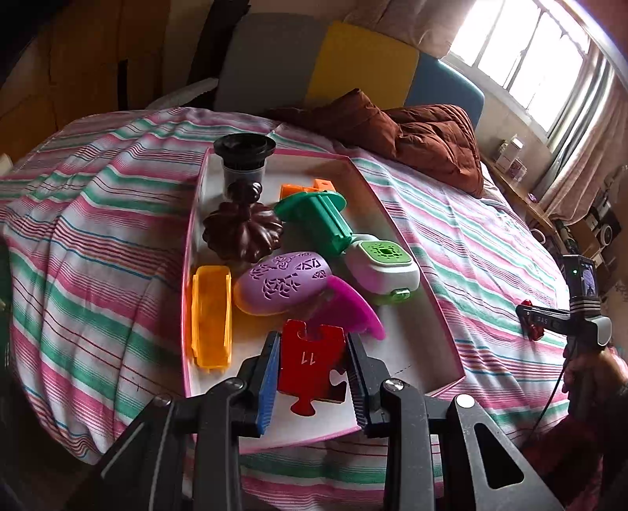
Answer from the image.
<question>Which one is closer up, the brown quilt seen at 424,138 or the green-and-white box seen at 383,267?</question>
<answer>the green-and-white box</answer>
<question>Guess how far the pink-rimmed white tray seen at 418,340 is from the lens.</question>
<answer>18.8 cm</answer>
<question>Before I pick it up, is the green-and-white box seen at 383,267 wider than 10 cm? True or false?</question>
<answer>false</answer>
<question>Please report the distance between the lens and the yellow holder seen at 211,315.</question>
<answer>14.2 cm</answer>
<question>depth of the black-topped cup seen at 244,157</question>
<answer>18.4 cm</answer>
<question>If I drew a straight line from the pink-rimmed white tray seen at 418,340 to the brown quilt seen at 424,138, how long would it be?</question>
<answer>43.8 cm</answer>
